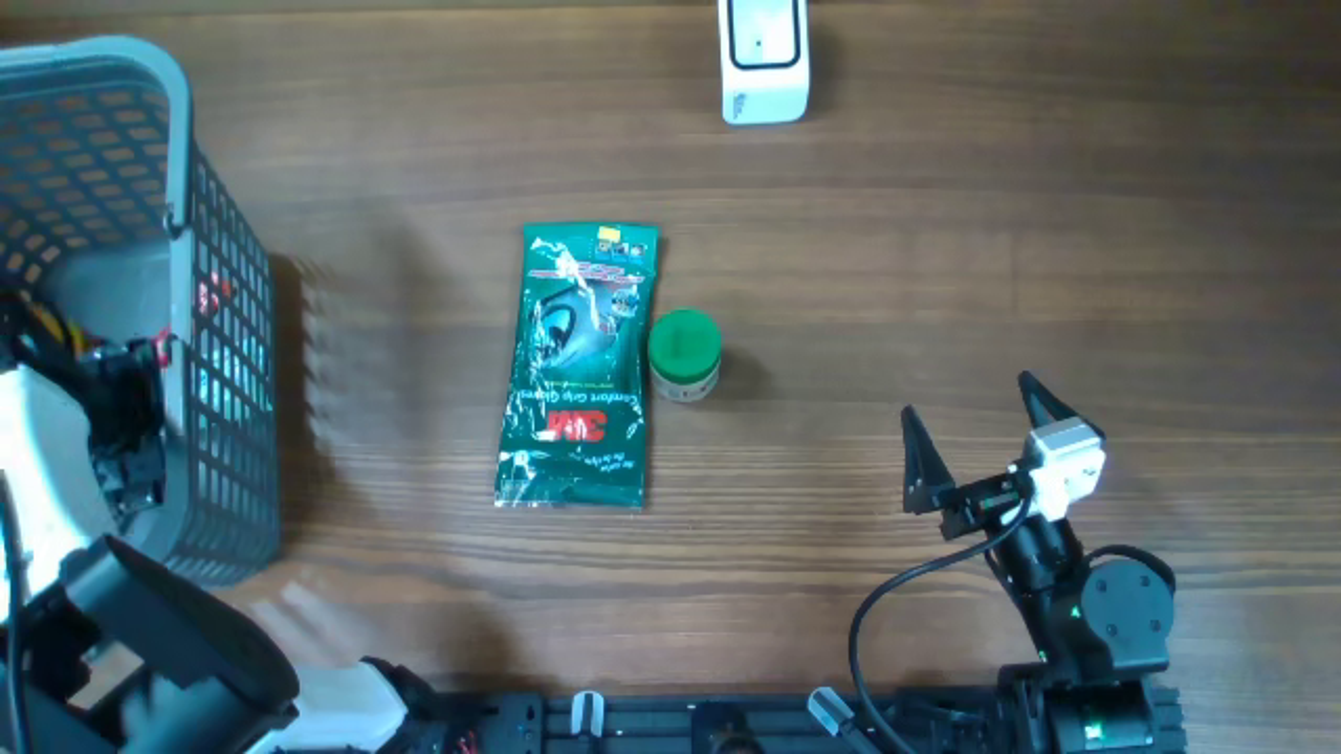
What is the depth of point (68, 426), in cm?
54.1
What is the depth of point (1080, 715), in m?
0.630
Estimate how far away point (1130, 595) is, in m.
0.586
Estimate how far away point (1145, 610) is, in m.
0.583
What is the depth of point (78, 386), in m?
0.604
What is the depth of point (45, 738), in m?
0.415
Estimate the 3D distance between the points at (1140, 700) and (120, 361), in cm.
77.2
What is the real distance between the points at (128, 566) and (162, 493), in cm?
36.0
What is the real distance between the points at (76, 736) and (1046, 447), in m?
0.650
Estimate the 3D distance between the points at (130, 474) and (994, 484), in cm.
63.4
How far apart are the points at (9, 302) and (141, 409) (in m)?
0.116
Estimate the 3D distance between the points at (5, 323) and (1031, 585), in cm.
68.0
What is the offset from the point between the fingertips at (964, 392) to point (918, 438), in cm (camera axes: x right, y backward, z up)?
-4.4, 3.3, -3.4
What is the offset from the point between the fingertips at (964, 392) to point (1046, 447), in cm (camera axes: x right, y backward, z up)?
6.5, -0.4, -4.2
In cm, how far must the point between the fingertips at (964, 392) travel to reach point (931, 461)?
8.0
